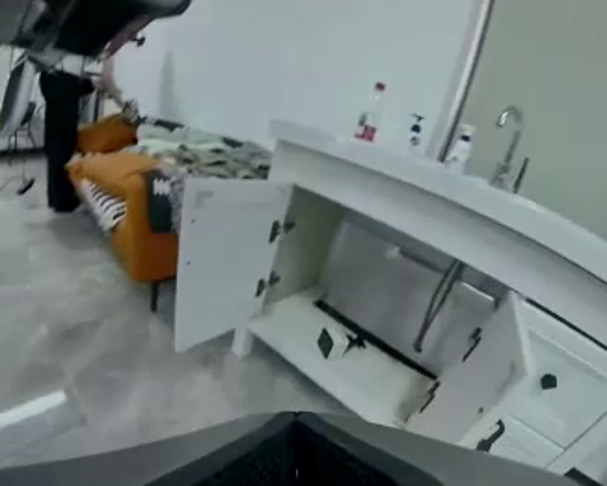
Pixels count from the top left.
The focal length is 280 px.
depth of the spot at pixel (391, 123)	99 cm
farther of the dark bottle seen at (330, 341) and the spot at pixel (494, 265)	The dark bottle seen at (330, 341)
the spot at pixel (494, 265) distance from the dark bottle seen at (330, 341)	50 cm
